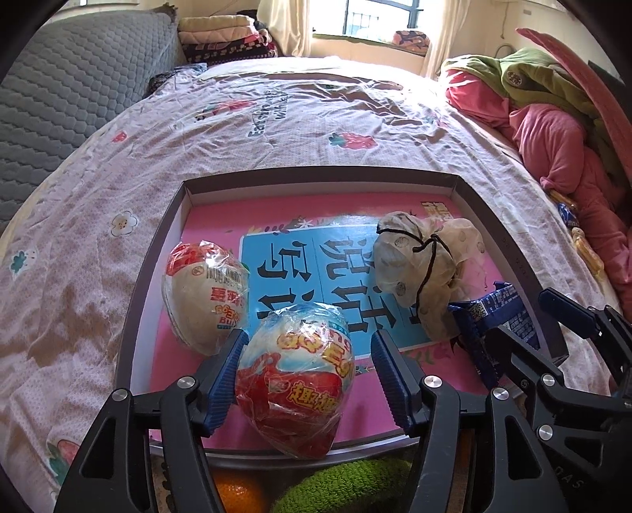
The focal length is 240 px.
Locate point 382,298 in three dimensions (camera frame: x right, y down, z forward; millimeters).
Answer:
(49, 20, 163)

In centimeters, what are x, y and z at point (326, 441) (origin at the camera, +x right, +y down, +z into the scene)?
(0.6, 7.3, 8.5)

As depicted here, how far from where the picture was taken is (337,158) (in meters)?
0.29

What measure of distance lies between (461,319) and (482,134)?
0.56m

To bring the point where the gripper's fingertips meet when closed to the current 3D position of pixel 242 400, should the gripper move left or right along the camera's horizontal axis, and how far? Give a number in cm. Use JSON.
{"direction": "left", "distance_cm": 2.8}

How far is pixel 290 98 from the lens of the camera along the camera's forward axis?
16.51 inches

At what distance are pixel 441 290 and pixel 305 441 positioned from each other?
114 mm

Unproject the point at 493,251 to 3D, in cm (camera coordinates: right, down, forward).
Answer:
(17.7, -1.9, 19.0)

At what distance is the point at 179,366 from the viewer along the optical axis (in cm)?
12.9

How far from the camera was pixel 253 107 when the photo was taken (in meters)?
0.38

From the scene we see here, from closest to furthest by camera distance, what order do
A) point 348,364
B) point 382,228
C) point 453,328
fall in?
point 348,364 < point 453,328 < point 382,228

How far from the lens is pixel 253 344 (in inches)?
3.78

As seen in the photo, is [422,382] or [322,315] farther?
[322,315]

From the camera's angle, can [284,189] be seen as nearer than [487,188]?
Yes

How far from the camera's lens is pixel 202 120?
0.34m

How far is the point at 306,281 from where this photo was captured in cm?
17.2

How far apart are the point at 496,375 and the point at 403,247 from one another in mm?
106

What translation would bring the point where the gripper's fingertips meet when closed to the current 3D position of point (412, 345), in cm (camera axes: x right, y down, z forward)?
(6.5, 1.3, 1.3)

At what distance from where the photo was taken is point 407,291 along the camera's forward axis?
143 mm

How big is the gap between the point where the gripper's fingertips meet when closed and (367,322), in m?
0.04

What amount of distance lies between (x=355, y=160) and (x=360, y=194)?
80 mm

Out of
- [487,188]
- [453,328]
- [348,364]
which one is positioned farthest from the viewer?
[487,188]

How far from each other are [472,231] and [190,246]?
179 millimetres

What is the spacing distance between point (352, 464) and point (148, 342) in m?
0.14

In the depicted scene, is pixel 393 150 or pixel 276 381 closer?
pixel 276 381

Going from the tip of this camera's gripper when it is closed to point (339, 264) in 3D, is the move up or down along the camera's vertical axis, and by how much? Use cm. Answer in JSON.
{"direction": "up", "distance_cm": 4.0}

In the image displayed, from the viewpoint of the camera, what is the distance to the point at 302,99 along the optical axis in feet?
1.37
